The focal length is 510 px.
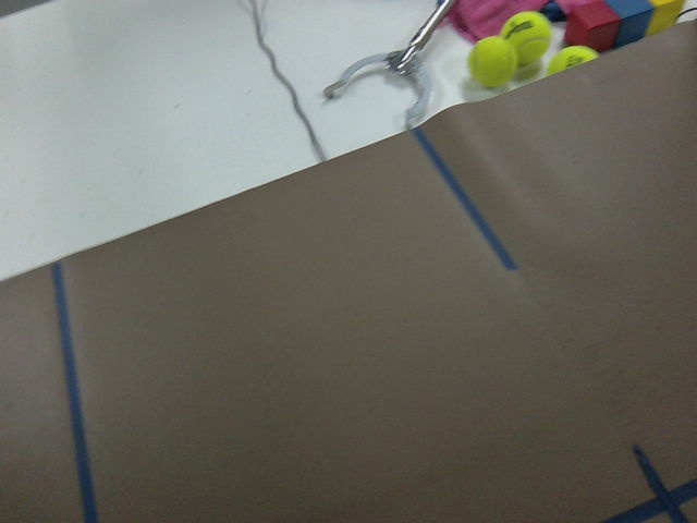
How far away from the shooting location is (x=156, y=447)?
410 millimetres

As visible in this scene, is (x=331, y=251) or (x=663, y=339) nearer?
(x=663, y=339)

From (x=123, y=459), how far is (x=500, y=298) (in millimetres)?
343

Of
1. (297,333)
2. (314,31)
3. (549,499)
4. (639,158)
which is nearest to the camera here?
(549,499)

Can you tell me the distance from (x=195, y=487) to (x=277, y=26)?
2.001 ft

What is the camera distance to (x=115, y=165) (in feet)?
1.999

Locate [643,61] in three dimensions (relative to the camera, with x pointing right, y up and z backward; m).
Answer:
(0.344, 0.237, -0.590)

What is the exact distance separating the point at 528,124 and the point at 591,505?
14.95 inches

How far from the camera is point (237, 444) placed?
1.328 ft

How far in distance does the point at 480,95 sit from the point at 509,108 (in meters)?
0.060

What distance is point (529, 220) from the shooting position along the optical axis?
0.489 metres

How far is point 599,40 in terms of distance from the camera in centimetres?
61.8

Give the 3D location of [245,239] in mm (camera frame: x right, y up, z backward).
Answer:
(-105, 26, -513)

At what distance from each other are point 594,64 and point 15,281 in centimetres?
67.8

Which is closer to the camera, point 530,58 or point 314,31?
point 530,58

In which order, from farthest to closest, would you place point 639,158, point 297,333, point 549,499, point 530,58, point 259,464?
point 530,58 → point 639,158 → point 297,333 → point 259,464 → point 549,499

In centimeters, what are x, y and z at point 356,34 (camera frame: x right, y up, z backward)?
(1.0, 31.5, -69.3)

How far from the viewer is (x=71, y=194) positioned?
59.2cm

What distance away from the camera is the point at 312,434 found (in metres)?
0.403

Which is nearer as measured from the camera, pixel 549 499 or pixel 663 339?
pixel 549 499

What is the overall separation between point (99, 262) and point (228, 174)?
0.166m

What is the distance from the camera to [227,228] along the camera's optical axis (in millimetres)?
522

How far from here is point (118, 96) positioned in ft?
2.226
